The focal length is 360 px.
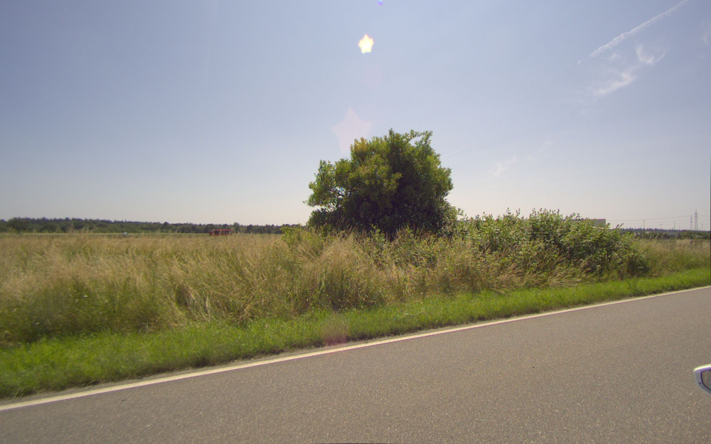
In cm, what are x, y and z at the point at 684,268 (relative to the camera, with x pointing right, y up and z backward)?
(1329, -172, -1487)

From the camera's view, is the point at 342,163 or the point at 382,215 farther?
the point at 342,163

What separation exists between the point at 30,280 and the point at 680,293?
14.1m

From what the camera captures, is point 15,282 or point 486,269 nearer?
point 15,282

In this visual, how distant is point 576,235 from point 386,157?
7.87m

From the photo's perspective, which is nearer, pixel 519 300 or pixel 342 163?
pixel 519 300

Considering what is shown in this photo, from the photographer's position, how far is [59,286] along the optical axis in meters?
5.67

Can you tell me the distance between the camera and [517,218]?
49.3 ft

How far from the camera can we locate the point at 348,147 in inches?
672

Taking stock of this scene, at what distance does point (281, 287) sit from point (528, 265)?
7.25 metres

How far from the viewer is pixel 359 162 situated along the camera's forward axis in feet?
48.0

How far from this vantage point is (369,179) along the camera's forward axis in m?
13.8

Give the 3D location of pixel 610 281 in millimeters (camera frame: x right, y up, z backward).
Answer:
(7141, -1552, -10319)

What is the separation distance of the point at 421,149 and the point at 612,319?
408 inches

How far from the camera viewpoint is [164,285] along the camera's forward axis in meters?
7.29

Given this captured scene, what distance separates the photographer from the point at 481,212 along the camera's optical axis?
15165 mm

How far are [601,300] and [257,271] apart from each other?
7.80m

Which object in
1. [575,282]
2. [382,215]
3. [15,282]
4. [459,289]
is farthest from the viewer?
[382,215]

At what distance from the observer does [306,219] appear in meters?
15.9

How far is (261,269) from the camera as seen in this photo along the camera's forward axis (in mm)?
7729

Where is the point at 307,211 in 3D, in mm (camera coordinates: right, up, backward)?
(-2272, 574, -16358)

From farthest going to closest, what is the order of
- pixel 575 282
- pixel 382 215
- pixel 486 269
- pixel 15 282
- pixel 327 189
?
1. pixel 327 189
2. pixel 382 215
3. pixel 575 282
4. pixel 486 269
5. pixel 15 282

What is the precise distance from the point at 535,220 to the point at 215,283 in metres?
10.5
